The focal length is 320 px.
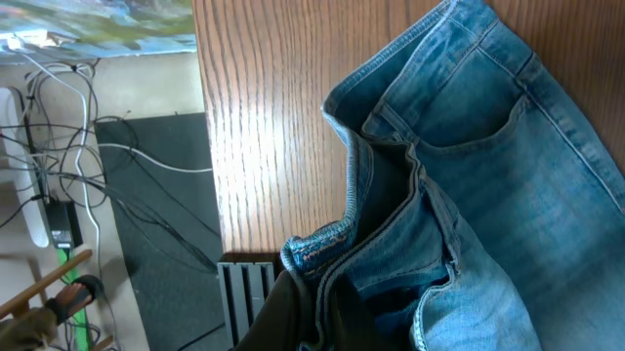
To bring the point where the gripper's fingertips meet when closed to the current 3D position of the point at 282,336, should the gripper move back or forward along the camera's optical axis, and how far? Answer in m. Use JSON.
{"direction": "back", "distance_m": 0.037}

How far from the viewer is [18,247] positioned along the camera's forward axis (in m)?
1.389

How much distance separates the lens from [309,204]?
32.1cm

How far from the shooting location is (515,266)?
0.298m

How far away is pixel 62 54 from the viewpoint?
40.28 inches

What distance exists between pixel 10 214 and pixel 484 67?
6.027ft

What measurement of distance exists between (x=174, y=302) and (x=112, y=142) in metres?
0.716

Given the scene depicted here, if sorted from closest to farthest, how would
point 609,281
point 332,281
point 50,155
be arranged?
point 332,281 → point 609,281 → point 50,155

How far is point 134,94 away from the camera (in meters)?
1.185

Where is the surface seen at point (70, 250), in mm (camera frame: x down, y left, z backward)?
(321, 1049, -1350)

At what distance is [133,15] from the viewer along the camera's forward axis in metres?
0.666

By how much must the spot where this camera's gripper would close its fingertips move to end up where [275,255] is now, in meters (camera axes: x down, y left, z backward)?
(0.050, 0.040, -0.237)

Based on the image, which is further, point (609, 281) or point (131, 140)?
point (131, 140)

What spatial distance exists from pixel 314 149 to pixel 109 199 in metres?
1.303

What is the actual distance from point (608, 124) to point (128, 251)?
1537 millimetres

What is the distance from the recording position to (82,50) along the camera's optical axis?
0.997 meters

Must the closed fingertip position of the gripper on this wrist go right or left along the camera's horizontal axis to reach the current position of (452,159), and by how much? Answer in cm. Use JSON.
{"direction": "right", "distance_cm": 12.6}

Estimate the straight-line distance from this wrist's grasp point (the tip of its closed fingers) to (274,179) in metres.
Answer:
0.229

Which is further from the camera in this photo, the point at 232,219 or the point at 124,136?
the point at 124,136

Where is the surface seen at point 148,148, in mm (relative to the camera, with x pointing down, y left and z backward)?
(-105, 640, -1219)

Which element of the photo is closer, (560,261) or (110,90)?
(560,261)

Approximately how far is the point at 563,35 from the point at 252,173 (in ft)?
0.988

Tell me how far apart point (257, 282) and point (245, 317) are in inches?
1.77

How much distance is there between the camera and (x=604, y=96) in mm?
271

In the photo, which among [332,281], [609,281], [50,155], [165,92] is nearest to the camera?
[332,281]

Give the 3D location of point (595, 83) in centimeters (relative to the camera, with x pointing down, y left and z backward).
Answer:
(-7.9, -24.1, -26.9)

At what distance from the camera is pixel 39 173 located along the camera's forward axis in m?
1.296
